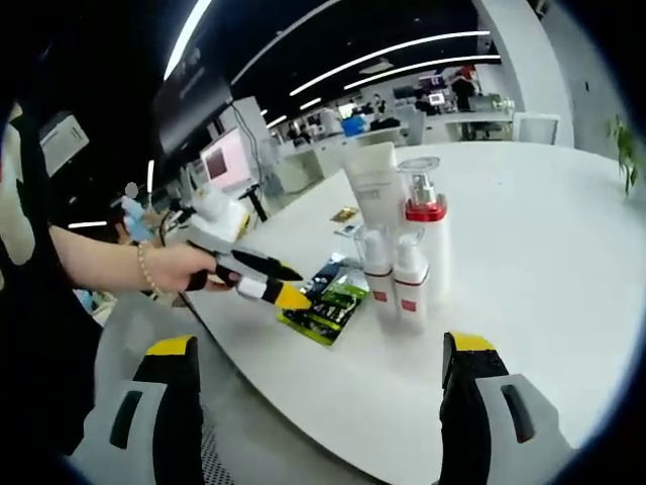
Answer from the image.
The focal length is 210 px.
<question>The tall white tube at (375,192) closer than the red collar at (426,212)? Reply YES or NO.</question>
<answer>NO</answer>
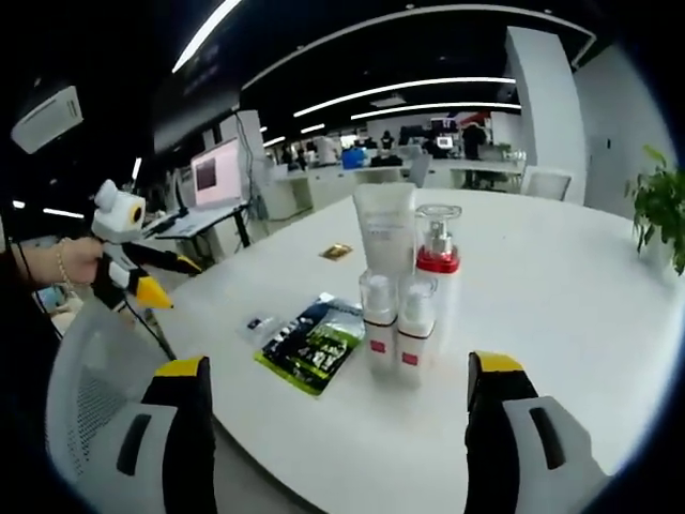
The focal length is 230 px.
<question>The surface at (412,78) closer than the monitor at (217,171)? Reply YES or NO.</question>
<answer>NO</answer>
